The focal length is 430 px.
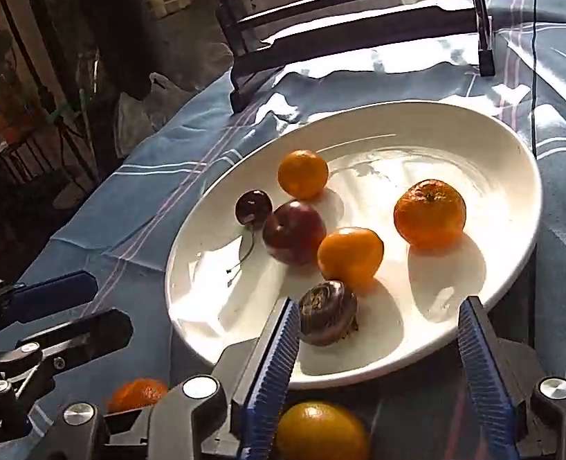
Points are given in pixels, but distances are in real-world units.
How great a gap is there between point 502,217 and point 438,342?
10.3 centimetres

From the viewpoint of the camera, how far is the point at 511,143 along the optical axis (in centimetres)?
24.5

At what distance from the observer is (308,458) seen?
16.0 centimetres

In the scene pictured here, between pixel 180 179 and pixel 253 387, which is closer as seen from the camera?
pixel 253 387

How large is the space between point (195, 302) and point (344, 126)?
195mm

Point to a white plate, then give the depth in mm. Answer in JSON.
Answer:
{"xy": [488, 253], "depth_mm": 220}

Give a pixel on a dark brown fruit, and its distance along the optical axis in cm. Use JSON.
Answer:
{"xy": [329, 311], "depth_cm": 20.9}

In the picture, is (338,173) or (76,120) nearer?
(338,173)

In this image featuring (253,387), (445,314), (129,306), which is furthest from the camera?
(129,306)

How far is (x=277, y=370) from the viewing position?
0.100 m

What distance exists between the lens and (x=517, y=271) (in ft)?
0.572

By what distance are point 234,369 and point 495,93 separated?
1.251ft

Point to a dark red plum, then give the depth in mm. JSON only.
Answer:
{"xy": [293, 231], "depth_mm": 267}

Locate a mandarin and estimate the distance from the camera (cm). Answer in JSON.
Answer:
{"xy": [428, 213], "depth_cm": 22.9}

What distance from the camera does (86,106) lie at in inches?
69.98

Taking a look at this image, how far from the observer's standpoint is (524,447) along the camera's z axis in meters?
0.060

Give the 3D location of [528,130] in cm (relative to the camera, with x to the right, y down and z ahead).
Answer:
(19.2, -7.8, 28.9)

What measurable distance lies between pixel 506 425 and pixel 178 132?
56.8 centimetres

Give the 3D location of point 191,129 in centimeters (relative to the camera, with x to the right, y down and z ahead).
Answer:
(-13.1, -13.5, 57.3)

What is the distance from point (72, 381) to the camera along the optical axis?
0.302 metres

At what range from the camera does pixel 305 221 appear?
0.269 metres
